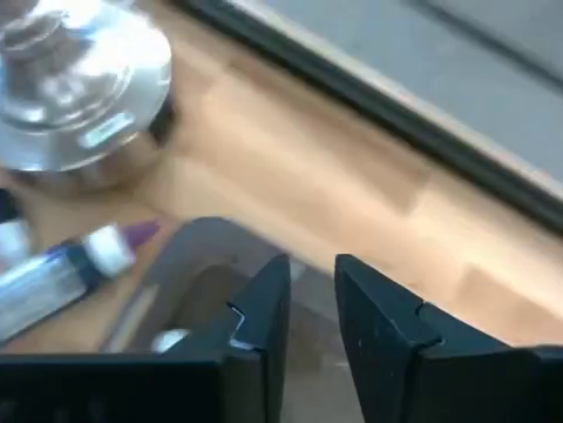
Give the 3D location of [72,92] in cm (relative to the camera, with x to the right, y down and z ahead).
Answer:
(-11.7, -6.7, 21.2)

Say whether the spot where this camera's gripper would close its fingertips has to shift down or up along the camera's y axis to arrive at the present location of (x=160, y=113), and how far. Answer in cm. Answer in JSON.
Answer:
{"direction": "up", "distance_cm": 7.7}

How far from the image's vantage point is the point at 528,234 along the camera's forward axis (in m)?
0.282

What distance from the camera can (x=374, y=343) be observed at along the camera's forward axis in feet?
0.264

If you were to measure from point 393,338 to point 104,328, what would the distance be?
0.673 feet

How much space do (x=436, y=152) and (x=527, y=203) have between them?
0.076 meters

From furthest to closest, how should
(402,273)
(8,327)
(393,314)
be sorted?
(402,273), (8,327), (393,314)

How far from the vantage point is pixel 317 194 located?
0.870 ft

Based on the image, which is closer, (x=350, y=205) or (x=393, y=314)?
(x=393, y=314)

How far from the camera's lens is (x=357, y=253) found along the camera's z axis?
259mm

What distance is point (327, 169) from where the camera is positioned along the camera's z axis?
270mm

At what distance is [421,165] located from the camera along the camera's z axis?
0.924ft

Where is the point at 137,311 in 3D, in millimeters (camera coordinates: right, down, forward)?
(-87, 61, 231)

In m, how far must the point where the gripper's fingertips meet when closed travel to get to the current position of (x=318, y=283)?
0.143

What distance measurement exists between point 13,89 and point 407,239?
10.08 inches

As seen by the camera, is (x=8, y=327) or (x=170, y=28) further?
(x=170, y=28)

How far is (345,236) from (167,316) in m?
0.126

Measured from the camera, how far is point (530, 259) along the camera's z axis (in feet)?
0.911

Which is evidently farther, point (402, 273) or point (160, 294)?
point (402, 273)

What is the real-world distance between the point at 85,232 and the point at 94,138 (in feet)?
0.198

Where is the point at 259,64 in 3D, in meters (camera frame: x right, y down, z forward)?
(-0.016, -0.109, 0.281)

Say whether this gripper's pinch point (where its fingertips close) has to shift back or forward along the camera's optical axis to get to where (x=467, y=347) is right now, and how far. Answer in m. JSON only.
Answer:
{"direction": "back", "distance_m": 0.050}

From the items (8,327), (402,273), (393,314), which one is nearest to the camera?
(393,314)

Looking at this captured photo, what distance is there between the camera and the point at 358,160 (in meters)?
0.275

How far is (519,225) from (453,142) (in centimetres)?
8.0

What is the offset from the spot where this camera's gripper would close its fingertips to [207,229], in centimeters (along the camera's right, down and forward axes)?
(-6.0, -0.6, 14.0)

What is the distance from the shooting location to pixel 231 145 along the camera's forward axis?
0.264 m
